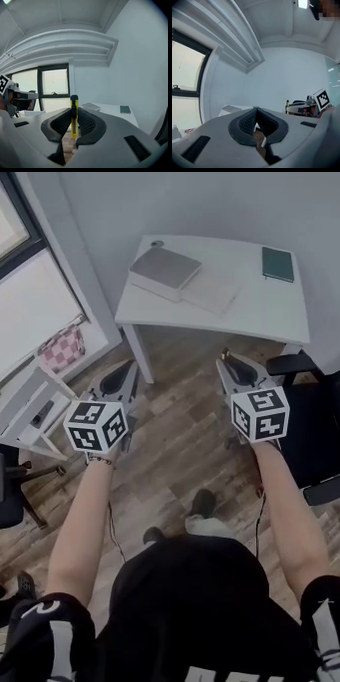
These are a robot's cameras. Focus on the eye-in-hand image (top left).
checking depth order, the box @ column 90, row 106 or pixel column 91, row 47 nearer the camera? The box @ column 90, row 106
Looking at this photo, what's the depth of the yellow utility knife @ column 74, row 121? (Unit: mm) About 96 millimetres
Estimate how far the box @ column 90, row 106 lies from the yellow utility knife @ column 74, row 121 in the physical scene. (Unit: mm) About 680 millimetres
Does the gap between the lens and pixel column 88, row 49 exceed 2400 millimetres? No
Determine whether pixel column 52, row 51 is positioned farther from the camera than pixel column 43, row 44. Yes
